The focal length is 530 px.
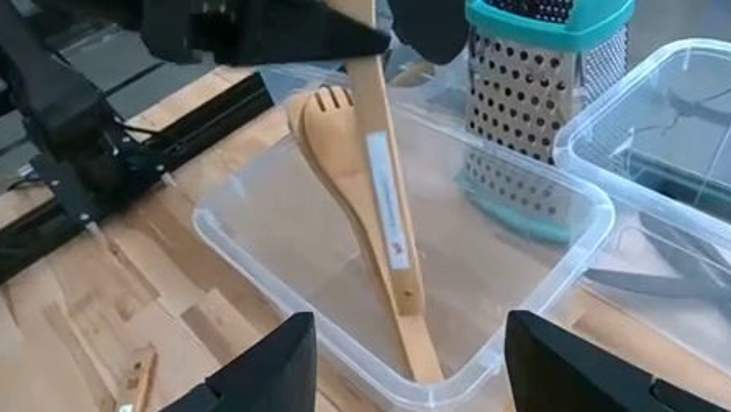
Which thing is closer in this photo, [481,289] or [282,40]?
[282,40]

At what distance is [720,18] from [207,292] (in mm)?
2462

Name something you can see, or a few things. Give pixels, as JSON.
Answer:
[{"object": "wooden fork-spoon", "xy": [367, 191]}]

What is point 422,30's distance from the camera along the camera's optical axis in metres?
0.512

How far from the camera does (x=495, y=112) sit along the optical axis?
45.5 cm

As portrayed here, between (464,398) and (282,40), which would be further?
(282,40)

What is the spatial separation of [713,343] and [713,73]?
0.694 ft

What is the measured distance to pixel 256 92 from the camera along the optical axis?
788 mm

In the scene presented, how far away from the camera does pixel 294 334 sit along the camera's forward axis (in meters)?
0.092

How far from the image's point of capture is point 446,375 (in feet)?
1.395

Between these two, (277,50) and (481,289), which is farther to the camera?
(481,289)

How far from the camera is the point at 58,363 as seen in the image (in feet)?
1.680

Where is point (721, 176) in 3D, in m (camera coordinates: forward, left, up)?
(0.473, -0.320, 0.026)

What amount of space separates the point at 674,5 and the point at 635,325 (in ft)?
7.915

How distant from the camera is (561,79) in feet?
1.285

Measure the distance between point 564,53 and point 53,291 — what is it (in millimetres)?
571

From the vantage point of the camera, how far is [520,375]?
9.5 cm

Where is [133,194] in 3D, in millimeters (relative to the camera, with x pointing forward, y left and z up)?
(666, 290, 14)
